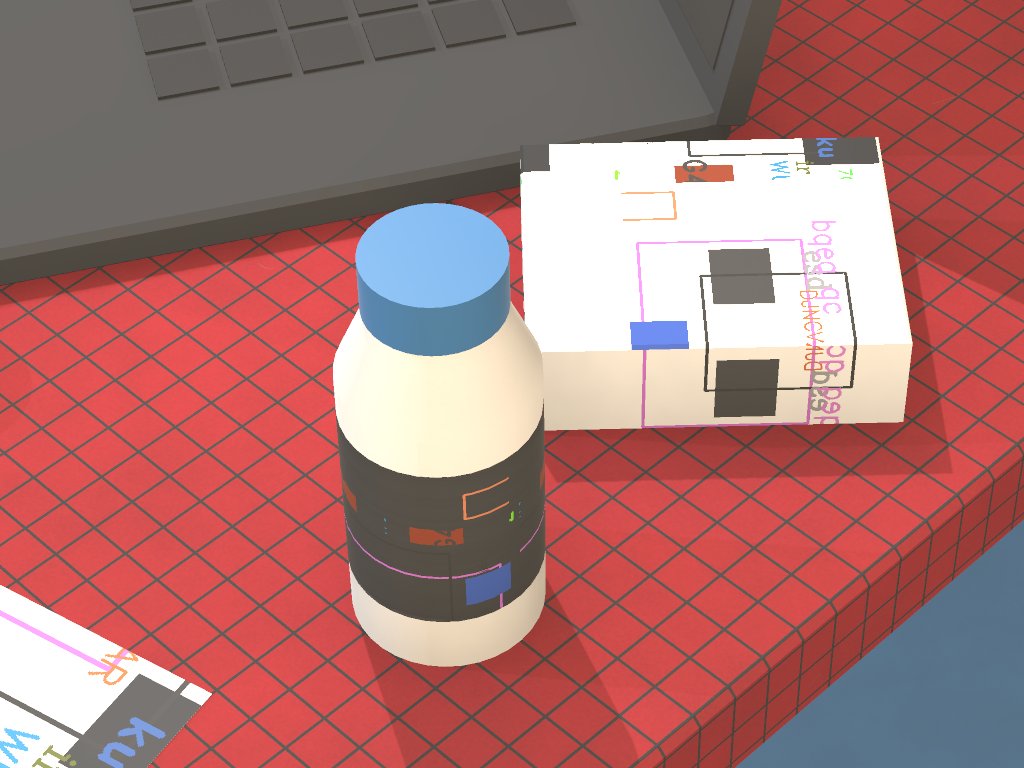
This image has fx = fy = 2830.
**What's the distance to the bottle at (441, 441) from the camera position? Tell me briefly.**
About 55.8 centimetres from the camera.

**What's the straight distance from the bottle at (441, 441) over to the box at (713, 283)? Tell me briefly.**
Straight line: 11.6 centimetres.

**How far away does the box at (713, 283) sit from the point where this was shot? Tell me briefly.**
Maybe 65.1 centimetres.

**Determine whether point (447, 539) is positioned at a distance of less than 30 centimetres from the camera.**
no

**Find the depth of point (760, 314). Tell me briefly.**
About 64.3 centimetres from the camera.

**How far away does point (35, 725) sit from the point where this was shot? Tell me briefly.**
59.8 centimetres.

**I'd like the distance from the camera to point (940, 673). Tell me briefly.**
Close to 169.0 centimetres.

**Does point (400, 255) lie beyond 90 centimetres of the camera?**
no

